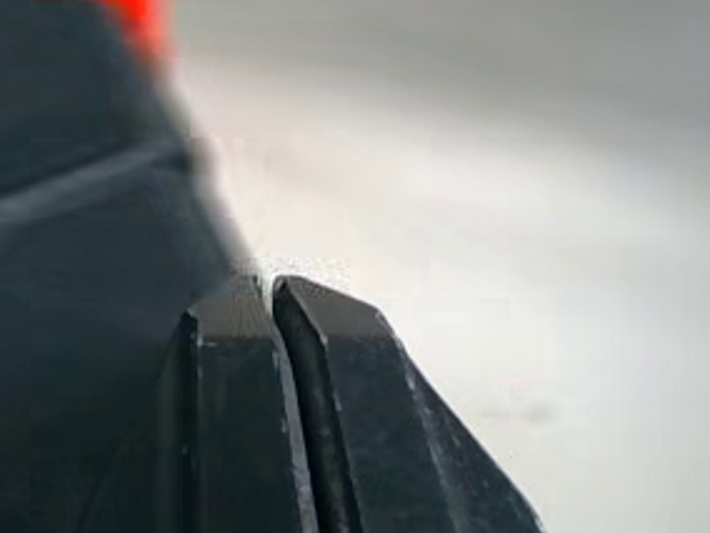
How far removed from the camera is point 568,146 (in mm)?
248

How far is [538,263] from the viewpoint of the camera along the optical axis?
0.223 meters

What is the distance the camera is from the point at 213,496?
0.205 feet

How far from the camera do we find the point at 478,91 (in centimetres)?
25.0

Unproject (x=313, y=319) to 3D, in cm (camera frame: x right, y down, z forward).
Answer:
(-0.4, 0.4, 7.9)

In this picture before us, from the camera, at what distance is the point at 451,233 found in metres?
0.221

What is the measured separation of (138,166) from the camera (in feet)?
0.356

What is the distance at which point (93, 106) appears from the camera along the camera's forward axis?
0.113m

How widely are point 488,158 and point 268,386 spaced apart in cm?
17.4

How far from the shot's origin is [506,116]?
24.8 cm

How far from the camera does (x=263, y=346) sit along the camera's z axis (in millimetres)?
75

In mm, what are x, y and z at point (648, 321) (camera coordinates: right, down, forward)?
(61, 12, 222)

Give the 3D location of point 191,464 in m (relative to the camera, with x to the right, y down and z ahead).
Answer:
(-0.011, 0.013, 0.065)
